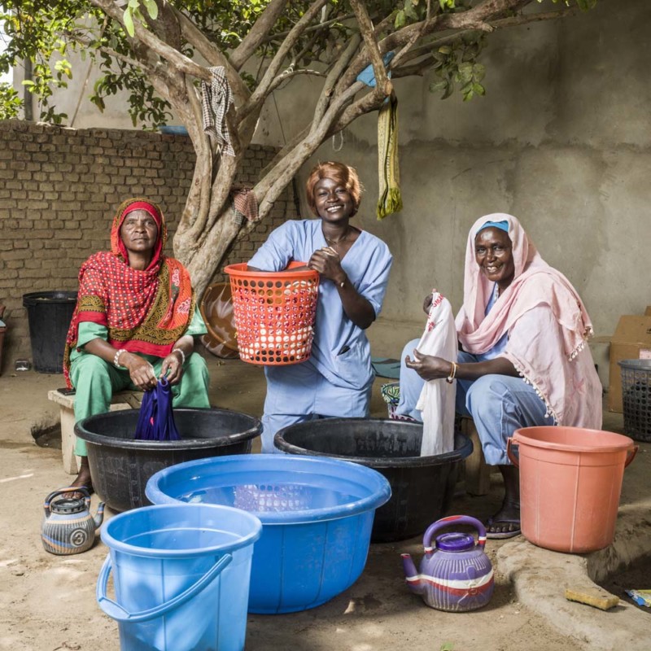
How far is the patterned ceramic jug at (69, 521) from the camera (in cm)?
332.4
